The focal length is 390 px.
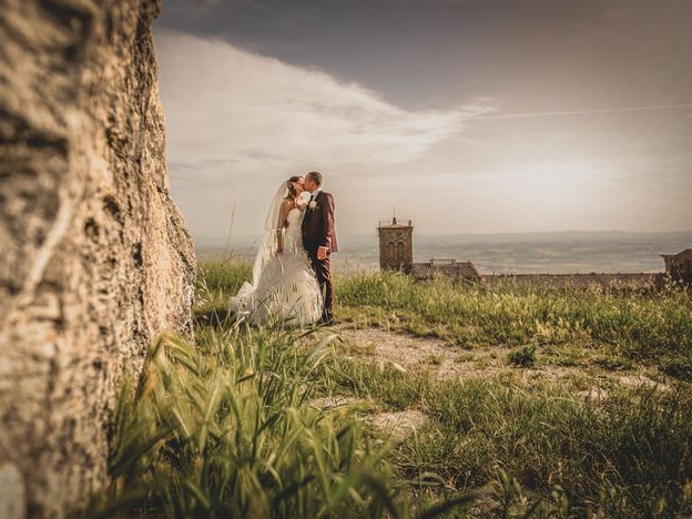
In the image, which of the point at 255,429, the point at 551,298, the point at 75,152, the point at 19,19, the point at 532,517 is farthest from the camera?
the point at 551,298

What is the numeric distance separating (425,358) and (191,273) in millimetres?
3152

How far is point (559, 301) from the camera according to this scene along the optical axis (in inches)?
274

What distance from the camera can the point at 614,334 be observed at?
553cm

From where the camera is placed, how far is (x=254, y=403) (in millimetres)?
1666

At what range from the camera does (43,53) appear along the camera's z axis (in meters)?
0.87

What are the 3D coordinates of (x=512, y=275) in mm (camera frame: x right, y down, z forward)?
(3990, 385, 9263)

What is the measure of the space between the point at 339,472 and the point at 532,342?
4.92 m

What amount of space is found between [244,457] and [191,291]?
329 centimetres

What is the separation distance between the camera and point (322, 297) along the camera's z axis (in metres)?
6.99

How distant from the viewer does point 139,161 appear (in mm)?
1712

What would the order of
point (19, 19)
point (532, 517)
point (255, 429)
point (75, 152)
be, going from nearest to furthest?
point (19, 19) → point (75, 152) → point (255, 429) → point (532, 517)

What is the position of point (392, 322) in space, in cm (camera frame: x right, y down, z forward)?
(83, 113, 700)

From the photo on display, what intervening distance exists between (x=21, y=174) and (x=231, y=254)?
286 centimetres

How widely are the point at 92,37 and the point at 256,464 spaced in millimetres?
1376

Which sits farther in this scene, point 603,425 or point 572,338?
point 572,338

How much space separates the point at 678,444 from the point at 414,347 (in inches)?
139

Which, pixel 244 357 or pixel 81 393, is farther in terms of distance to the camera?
pixel 244 357

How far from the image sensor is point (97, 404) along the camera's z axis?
1.22 m

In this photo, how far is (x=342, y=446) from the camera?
179 centimetres

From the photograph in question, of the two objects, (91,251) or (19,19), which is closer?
(19,19)

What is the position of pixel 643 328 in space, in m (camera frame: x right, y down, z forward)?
(4.22, 0.98, 5.47)

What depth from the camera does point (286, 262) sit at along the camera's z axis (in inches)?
291
